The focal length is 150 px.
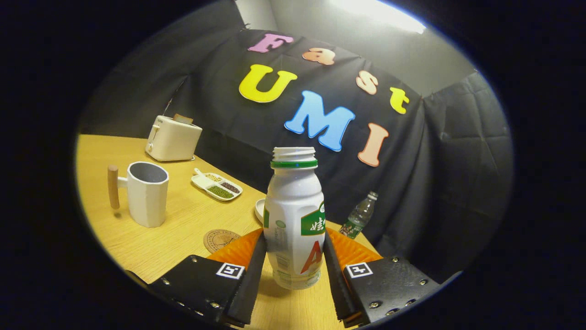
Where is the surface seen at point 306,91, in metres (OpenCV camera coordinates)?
(0.053, -0.481, 0.692)

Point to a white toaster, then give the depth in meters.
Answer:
(173, 137), 0.378 meters

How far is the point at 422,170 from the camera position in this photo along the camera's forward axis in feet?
2.30

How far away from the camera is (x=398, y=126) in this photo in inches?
28.70

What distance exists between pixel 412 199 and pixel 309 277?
0.90m

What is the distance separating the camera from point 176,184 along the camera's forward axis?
328mm

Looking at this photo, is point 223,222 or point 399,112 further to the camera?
point 399,112

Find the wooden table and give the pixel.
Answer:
[174,233]

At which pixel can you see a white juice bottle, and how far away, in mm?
(293, 215), 100 mm

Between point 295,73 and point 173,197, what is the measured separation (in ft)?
2.82

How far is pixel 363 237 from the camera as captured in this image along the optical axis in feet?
1.67

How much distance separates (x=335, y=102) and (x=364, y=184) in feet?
1.75

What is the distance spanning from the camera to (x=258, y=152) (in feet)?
2.39

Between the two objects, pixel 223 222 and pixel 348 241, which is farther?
pixel 223 222

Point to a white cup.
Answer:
[148,194]

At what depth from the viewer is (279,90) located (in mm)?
689

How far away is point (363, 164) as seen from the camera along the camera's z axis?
75.1 centimetres

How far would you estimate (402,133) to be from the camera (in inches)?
28.88

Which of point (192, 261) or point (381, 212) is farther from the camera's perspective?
point (381, 212)

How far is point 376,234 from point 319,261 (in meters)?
0.88

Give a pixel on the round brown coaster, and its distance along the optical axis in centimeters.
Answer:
(219,239), 21.2 centimeters

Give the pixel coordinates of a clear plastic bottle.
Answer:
[360,216]

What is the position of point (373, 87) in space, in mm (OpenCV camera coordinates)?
(472, -584, 692)
